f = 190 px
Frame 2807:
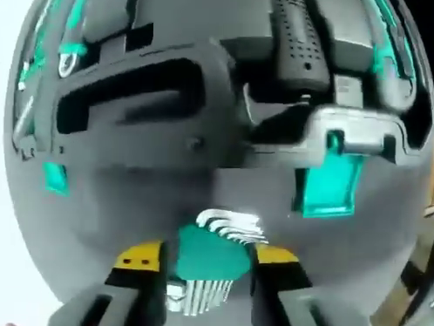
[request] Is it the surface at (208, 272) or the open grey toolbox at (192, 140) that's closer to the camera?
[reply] the open grey toolbox at (192, 140)
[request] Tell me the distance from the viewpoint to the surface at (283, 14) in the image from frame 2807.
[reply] 2.4 in
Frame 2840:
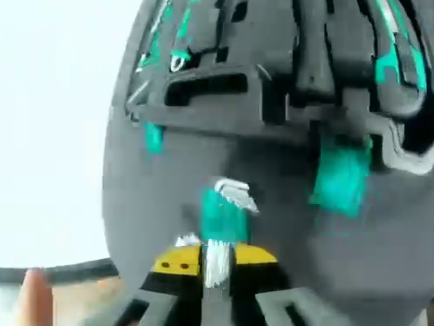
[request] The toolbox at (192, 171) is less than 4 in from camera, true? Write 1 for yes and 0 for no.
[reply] 0
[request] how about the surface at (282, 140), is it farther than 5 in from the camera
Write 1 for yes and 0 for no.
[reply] 0
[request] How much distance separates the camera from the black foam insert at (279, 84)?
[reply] 4.6 in
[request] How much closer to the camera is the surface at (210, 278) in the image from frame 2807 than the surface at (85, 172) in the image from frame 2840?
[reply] 12.4 in
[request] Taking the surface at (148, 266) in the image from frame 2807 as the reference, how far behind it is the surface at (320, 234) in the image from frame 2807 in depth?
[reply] 1.1 in
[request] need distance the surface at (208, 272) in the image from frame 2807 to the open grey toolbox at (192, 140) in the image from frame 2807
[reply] 3.8 in
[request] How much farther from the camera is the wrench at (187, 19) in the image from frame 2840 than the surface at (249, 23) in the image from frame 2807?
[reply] 4.2 in
